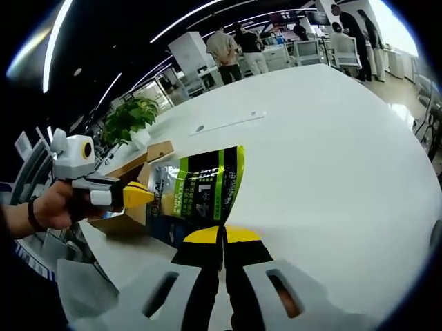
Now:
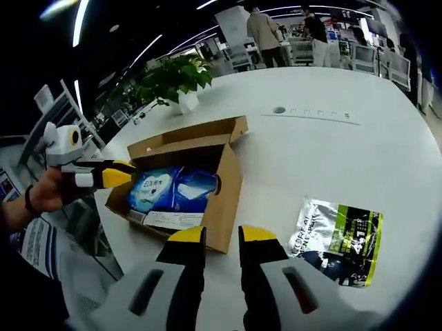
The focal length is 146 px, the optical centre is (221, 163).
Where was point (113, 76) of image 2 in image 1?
[82, 120]
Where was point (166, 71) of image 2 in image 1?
[118, 117]
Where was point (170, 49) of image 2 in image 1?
[132, 85]
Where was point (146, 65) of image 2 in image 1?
[111, 105]
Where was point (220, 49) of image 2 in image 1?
[178, 78]
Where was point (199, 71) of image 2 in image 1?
[145, 110]
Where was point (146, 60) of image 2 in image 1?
[111, 100]
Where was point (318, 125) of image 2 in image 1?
[226, 130]
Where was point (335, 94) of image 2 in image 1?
[252, 98]
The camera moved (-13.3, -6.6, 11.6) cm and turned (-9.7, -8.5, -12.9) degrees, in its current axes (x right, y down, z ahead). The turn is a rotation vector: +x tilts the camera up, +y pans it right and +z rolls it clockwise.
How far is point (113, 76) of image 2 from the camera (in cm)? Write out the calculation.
Match in image 1: (82, 120)
Lens distortion: too large to triangulate
Depth ≈ 377.4 cm
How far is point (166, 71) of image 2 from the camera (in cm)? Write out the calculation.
Match in image 1: (118, 117)
Lens distortion: too large to triangulate
Depth ≈ 46.6 cm
